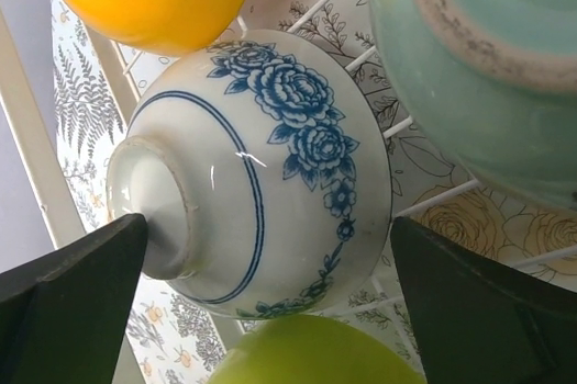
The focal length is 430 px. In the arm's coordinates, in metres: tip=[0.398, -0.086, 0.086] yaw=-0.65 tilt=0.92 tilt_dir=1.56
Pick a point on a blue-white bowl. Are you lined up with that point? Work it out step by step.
Blue-white bowl: at (260, 172)
Where the gripper would land if lowered vertically: (268, 227)
Offset right in the picture: about 0.012 m
Offset up in the picture: about 0.023 m
Picture right, in the arm's axes = (cos(yaw), sin(yaw)) = (cos(-0.65), sin(-0.65)) = (0.796, -0.605)
Picture up, in the arm's axes = (-sin(yaw), cos(yaw)) = (0.605, 0.796)
Move = offset right * picture right + offset up * picture up = 0.012 * (0.796, -0.605) + 0.023 * (0.605, 0.796) = (0.023, 0.011) m
Goal = tip + move = (0.398, -0.086) + (0.023, 0.011) = (0.421, -0.075) m
Distance to move = sqrt(0.023^2 + 0.011^2) = 0.025 m
Lined up (within 0.02 m)? 0.025 >= 0.02, so no
